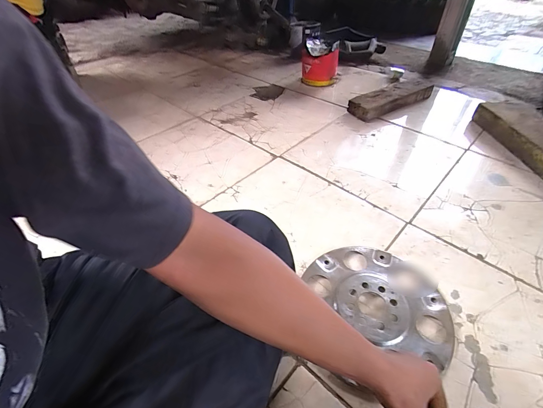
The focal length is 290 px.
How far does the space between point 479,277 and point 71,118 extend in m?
0.682

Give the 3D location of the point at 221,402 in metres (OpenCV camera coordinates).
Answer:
(-0.055, 0.219, 0.320)

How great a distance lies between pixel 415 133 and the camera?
934 millimetres

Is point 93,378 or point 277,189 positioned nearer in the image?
point 93,378

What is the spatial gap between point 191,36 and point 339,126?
123.7 cm

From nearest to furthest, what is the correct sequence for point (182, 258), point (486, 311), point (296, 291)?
point (182, 258), point (296, 291), point (486, 311)

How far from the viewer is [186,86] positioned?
131.6 centimetres

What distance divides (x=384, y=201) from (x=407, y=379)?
471 millimetres

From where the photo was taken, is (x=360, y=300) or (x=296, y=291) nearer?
(x=296, y=291)

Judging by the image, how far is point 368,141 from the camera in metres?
0.930

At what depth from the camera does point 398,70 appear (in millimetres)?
1257

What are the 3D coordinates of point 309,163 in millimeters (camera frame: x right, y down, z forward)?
(112, -119, 853)

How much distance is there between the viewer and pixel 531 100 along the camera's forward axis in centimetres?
107.0

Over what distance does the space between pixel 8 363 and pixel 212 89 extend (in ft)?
3.913

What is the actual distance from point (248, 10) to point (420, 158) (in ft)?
2.683

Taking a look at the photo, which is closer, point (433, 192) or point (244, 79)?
point (433, 192)

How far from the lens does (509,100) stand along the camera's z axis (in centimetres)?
104.1

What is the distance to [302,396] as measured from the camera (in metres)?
0.426

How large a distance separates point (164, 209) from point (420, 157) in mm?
824

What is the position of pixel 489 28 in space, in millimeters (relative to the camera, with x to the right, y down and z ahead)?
(1288, -1033, 1709)

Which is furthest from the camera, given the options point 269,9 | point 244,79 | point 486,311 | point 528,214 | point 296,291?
point 244,79

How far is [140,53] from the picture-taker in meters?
1.566

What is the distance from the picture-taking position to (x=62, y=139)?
18.1 cm
